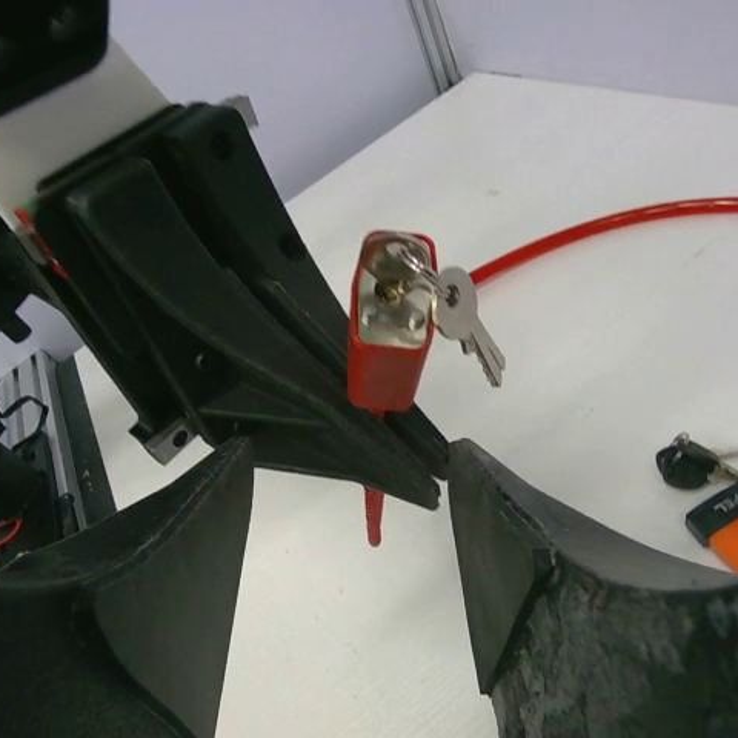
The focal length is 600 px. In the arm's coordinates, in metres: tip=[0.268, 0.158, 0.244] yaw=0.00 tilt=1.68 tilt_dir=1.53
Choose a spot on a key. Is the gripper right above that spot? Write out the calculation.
Key: pixel (455, 311)
Where the gripper would land: (539, 733)
Error right in the image ≈ 0.035 m, ignoring height (the point only appears left of the landing spot because of the viewpoint)
Error up in the image ≈ 0.009 m
Image right, in the arm's axes = (cos(yaw), sin(yaw)) = (cos(0.00), sin(0.00)) = (1.000, 0.000)
Image up, in the arm's axes = (-sin(yaw), cos(yaw)) = (0.000, 1.000)
Move = error right · image right + error up · image up = 0.035 · (1.000, 0.000) + 0.009 · (0.000, 1.000) = (0.035, 0.009) m
New position = tip + move = (0.268, 0.158) + (0.035, 0.009) = (0.303, 0.167) m
Distance to move = √(0.035² + 0.009²) = 0.036 m
Lined up (within 0.02 m)? 0.036 ≥ 0.02, so no
